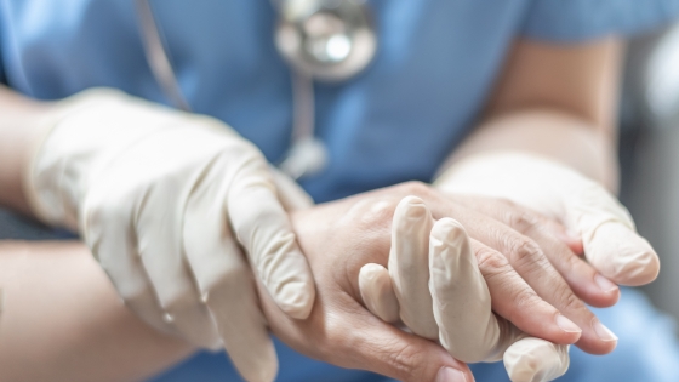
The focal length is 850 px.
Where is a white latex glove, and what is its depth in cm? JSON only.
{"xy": [563, 207], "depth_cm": 46.9}
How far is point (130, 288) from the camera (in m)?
0.450
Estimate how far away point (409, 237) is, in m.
0.377
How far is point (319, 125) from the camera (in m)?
0.610
